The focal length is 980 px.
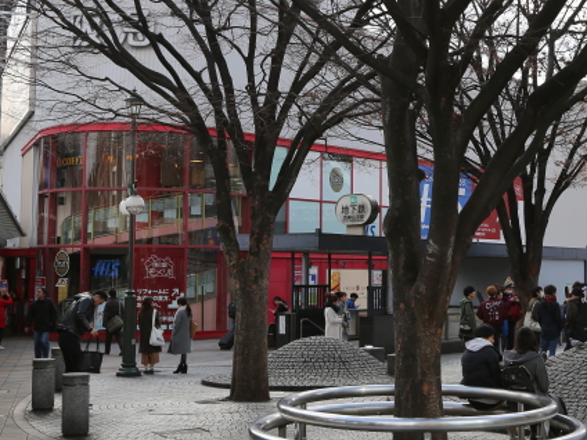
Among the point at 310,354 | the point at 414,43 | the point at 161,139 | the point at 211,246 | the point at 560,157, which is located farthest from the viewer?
the point at 560,157

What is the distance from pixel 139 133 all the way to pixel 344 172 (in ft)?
42.4

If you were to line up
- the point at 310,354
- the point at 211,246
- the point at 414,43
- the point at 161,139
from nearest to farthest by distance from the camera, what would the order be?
the point at 414,43 < the point at 310,354 < the point at 161,139 < the point at 211,246

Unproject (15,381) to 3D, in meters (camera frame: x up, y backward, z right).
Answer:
(-3.06, -19.17, -5.26)

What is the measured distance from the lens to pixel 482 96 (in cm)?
911

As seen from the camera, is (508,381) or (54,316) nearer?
(508,381)

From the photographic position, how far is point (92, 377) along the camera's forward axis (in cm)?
1986

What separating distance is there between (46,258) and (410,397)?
27.8 metres

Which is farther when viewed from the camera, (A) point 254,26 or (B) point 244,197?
(B) point 244,197

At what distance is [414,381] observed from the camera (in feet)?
30.2

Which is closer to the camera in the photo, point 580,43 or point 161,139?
point 580,43

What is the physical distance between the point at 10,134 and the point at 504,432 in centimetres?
4432

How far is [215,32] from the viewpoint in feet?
46.0

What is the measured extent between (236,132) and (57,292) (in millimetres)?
22885

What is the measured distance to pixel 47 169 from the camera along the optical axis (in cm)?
3583

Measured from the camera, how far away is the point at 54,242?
116ft

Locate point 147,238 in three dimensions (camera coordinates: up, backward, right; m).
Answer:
(-0.62, -33.25, -4.88)

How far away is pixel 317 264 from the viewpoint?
3487 cm

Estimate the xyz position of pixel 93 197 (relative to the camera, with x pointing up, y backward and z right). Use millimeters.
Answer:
(795, -33997, -6820)

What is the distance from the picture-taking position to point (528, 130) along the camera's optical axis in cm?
909

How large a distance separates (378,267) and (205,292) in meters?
6.06

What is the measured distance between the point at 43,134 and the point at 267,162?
77.7 feet

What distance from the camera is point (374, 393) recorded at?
1071cm
